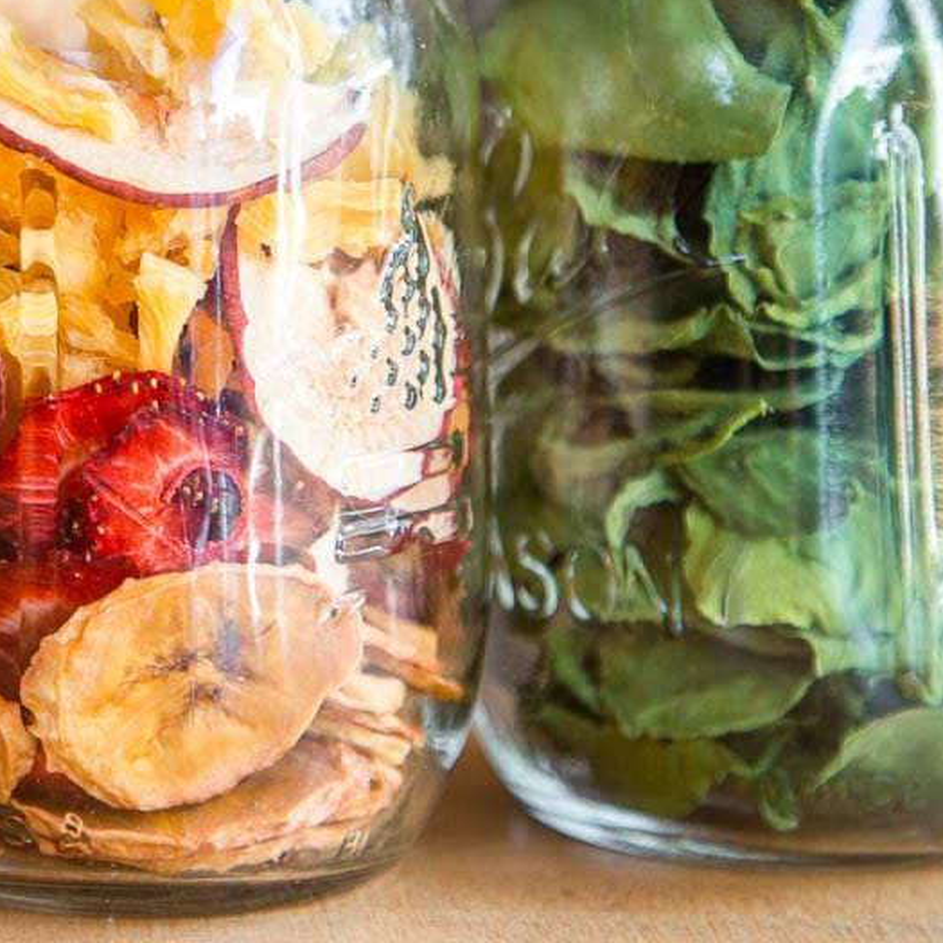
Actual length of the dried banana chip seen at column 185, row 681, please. About 3.8cm.
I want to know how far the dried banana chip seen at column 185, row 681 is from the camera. About 43.4cm.
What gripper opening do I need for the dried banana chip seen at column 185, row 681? About 2.5cm.
